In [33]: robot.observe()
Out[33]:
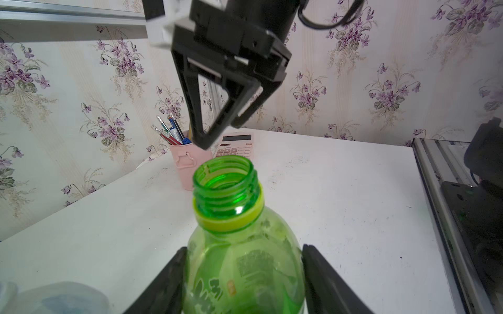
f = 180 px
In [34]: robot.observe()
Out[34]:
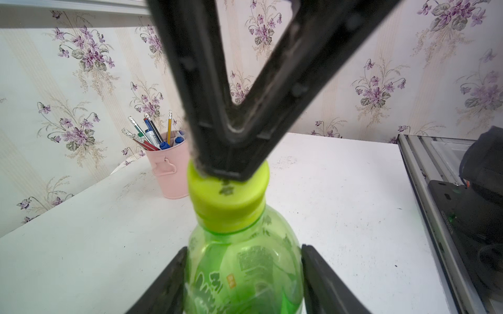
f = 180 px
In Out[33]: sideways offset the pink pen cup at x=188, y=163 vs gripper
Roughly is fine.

Left: 5 inches.

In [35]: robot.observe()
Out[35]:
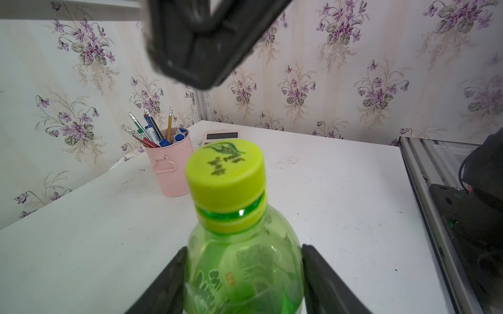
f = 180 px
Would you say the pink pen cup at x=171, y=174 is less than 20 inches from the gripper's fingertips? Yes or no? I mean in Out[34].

Yes.

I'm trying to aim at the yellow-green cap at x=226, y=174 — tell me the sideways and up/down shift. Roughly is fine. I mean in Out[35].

Left: 0 inches / up: 2 inches.

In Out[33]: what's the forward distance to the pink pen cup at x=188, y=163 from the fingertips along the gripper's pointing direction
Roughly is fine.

About 11 inches.

